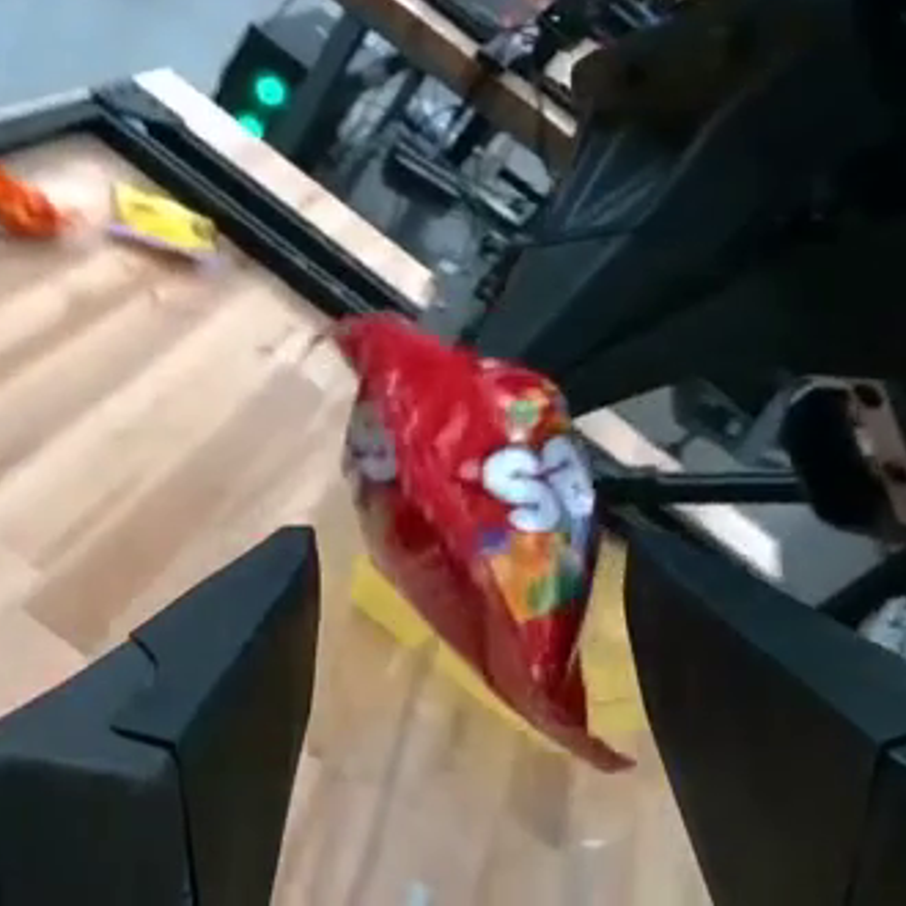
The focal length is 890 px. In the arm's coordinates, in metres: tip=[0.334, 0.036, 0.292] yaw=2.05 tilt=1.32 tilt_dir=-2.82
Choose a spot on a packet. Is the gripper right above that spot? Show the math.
Packet: at (476, 536)
Going straight down, the gripper lands at: (483, 574)
Offset right in the picture ≈ -0.003 m
Offset up in the picture ≈ 0.004 m
Picture right, in the arm's axes = (cos(yaw), sin(yaw)) = (cos(2.05), sin(2.05)) = (-0.461, 0.887)
Picture up, in the arm's axes = (-sin(yaw), cos(yaw)) = (-0.887, -0.461)
Move = offset right × picture right + offset up × picture up = -0.003 × (-0.461, 0.887) + 0.004 × (-0.887, -0.461) = (-0.002, -0.005) m
New position = tip + move = (0.334, 0.036) + (-0.002, -0.005) = (0.332, 0.031) m
Length of the move = √((-0.002)² + (-0.005)²) = 0.005 m
Lined up (within 0.02 m)? 0.005 < 0.02, so yes
